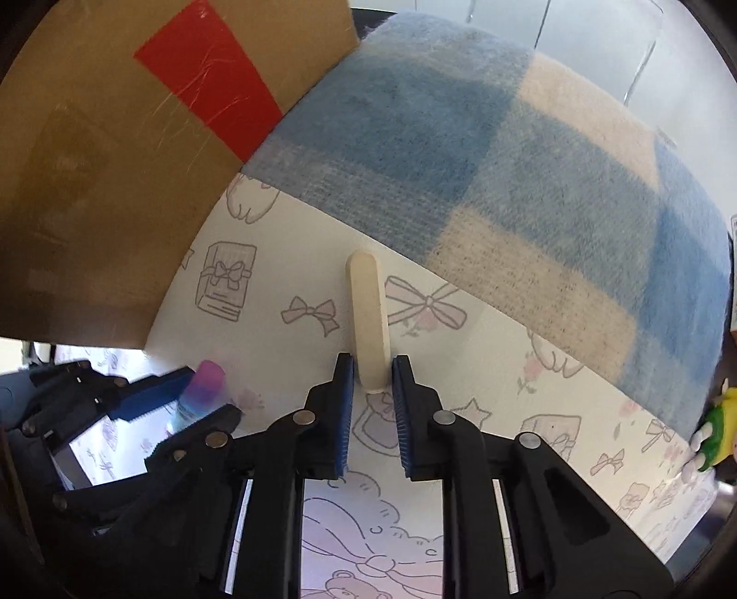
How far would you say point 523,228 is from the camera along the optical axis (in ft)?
0.412

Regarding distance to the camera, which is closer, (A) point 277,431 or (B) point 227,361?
(A) point 277,431

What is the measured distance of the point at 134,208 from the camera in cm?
10.0

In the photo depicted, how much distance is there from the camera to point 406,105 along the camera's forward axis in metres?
0.145

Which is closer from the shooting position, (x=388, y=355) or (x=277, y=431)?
(x=277, y=431)

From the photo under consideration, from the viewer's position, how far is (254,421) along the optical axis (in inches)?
5.09

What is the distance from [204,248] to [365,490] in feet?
0.530

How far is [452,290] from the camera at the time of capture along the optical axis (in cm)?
12.6

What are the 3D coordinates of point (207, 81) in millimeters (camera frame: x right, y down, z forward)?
(-80, -104, 94)

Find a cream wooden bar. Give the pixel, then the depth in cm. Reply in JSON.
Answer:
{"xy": [365, 318], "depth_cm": 12.5}

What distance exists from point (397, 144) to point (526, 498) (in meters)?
0.163

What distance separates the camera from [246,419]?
130 mm

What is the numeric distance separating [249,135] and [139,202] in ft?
0.256

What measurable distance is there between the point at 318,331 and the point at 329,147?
10.3cm

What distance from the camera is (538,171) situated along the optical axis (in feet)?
0.422

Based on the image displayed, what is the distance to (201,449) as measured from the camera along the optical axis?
59 millimetres

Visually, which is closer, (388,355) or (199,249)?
(388,355)

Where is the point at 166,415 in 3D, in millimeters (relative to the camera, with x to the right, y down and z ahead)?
(-133, 81, 138)

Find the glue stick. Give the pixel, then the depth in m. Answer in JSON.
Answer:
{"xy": [202, 392], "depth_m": 0.125}
